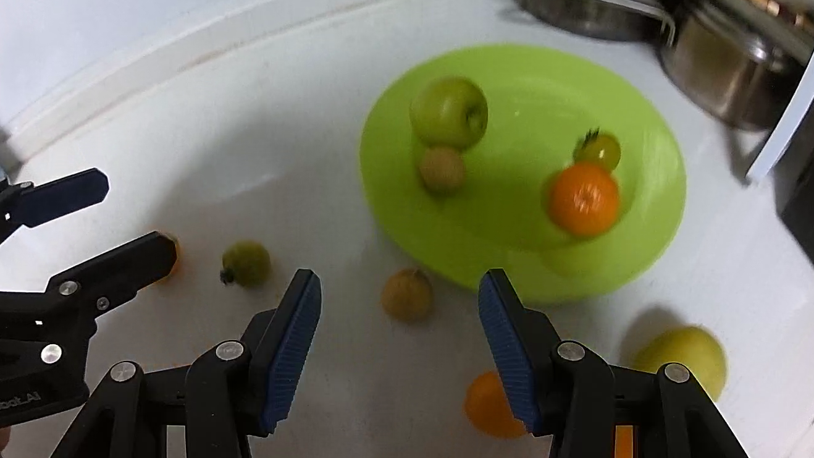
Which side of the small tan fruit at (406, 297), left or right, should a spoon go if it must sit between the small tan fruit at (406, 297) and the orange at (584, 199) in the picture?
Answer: right
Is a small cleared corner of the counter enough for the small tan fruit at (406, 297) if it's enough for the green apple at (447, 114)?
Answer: yes
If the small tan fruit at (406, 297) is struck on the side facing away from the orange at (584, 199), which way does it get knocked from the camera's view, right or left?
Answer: right
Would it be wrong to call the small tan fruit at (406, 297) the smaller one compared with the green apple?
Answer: no
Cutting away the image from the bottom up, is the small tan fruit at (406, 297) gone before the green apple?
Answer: yes
